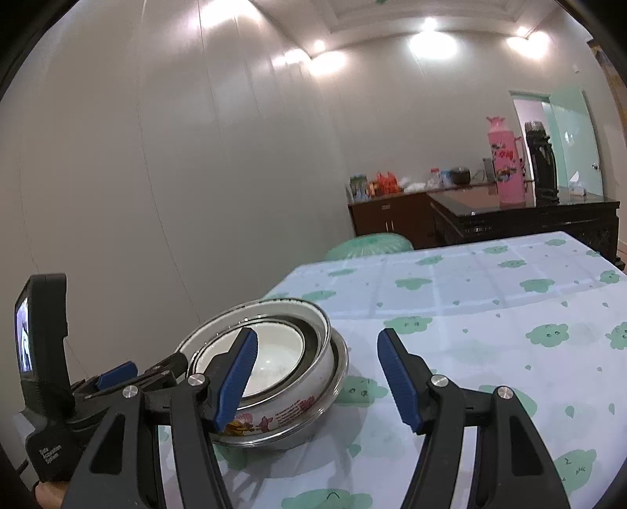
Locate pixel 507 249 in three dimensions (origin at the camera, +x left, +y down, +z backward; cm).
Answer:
(-42.5, -4.6, -40.9)

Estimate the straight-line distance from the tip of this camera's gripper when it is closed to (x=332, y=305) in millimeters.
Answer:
295

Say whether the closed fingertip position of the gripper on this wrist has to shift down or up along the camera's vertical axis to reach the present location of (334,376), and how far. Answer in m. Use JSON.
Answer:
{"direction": "down", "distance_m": 0.048}

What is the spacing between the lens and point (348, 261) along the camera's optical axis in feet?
2.053

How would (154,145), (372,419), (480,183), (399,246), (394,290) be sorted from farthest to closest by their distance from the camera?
1. (480,183)
2. (399,246)
3. (154,145)
4. (394,290)
5. (372,419)

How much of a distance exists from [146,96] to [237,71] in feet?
2.273

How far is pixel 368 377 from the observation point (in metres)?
0.239

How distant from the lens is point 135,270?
18.92 inches

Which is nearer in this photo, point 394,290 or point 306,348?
point 306,348

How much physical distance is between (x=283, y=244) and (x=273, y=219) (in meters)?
0.137

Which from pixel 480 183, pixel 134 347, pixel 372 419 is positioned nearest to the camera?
pixel 372 419

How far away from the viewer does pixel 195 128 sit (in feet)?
2.254

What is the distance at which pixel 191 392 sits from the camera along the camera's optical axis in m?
0.068

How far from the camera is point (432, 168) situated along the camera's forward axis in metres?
2.452

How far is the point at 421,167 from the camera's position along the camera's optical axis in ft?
8.184

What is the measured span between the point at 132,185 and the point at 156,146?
161 mm

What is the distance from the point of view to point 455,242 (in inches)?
35.56

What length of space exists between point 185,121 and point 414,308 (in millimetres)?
894

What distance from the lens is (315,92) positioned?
2208 mm

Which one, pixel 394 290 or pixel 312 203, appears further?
pixel 312 203

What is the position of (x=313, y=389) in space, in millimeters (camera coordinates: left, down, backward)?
(1, 86, -158)

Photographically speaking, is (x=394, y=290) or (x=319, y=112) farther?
(x=319, y=112)

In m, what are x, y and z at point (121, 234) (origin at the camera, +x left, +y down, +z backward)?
(0.480, -0.088, -0.448)

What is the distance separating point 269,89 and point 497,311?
1667 mm

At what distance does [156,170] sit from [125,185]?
12.4cm

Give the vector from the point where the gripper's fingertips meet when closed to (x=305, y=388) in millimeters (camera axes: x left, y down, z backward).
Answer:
(8, 46, -24)

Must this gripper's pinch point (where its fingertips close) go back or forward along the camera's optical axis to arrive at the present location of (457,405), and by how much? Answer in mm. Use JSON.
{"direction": "back", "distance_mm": 69}
